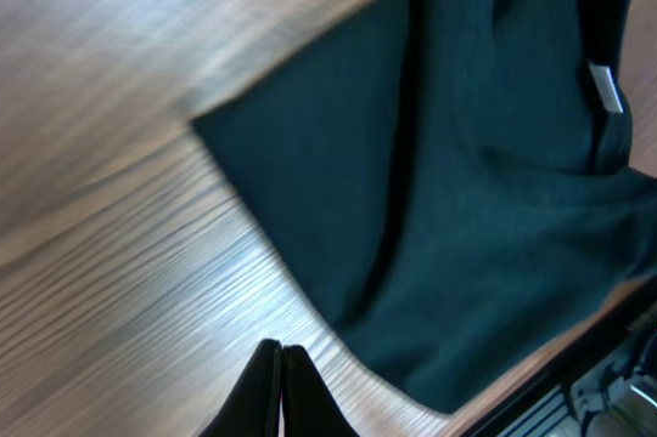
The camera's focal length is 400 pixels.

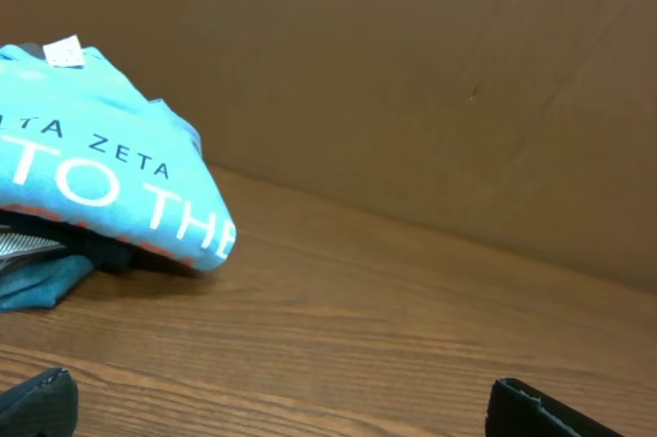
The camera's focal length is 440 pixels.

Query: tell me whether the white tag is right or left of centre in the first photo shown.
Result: right
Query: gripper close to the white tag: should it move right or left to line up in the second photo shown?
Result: left
